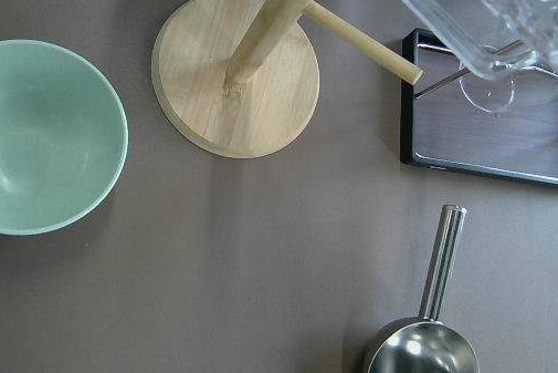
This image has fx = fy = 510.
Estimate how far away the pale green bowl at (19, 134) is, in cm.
34.8
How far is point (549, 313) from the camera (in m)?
0.484
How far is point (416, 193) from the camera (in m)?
0.473
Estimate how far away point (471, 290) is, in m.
0.468
